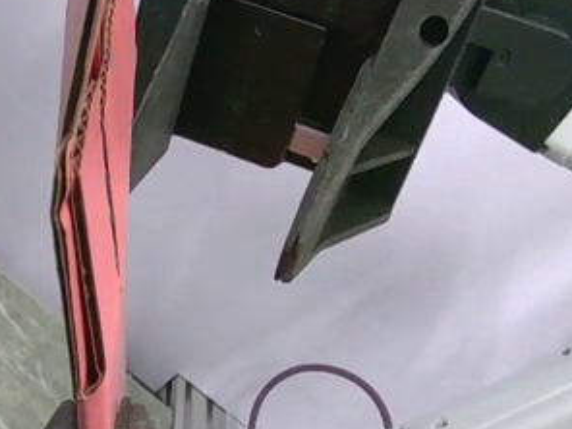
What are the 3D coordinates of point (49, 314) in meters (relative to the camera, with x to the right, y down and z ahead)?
(-0.208, 0.086, 0.708)

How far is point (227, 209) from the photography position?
2.506ft

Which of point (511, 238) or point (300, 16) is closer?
point (300, 16)

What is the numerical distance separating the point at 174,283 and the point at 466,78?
47.6 cm

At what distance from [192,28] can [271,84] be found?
3.4cm

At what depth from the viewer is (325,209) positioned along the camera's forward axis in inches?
9.00

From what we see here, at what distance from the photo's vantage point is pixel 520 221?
793mm

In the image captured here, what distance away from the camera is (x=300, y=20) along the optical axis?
27.2 cm

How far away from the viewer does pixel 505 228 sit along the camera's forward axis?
2.610 ft

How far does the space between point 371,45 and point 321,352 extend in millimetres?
587

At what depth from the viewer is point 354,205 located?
26.9 cm

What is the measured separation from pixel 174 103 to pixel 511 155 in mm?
554

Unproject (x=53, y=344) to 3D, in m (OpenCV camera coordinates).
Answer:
(-0.196, 0.109, 0.679)

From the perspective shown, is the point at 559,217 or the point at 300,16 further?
the point at 559,217

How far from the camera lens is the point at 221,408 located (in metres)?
0.838

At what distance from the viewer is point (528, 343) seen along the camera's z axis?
0.842 meters

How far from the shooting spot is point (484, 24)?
0.346 metres

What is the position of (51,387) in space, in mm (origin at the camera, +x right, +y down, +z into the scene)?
(-184, 135, 628)

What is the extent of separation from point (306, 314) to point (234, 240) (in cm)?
10.4

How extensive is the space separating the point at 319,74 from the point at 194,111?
0.139 ft
